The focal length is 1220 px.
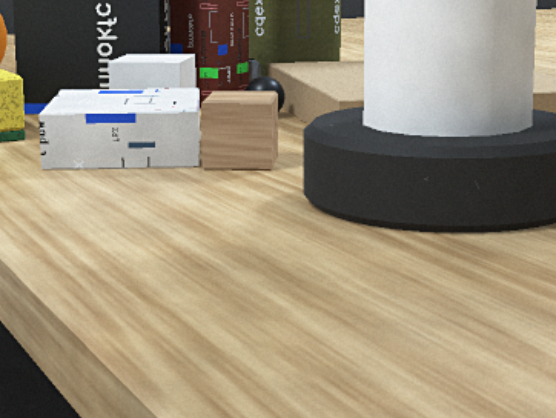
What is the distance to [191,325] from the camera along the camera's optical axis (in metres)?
0.377

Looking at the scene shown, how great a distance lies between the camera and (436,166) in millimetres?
477

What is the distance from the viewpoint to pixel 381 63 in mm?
509

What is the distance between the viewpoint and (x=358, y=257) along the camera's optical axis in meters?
0.452

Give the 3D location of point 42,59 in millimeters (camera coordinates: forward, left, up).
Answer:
(783, 153, 97)

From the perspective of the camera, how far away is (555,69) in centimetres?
101.0

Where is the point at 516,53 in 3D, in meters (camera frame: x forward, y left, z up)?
(0.502, -0.098, 0.064)

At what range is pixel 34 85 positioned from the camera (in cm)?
78.8

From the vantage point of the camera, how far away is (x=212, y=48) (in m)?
0.801

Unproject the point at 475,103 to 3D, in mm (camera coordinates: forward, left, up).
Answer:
(498, -81, 43)

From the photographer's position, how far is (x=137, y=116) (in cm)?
61.0

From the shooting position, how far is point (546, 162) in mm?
485
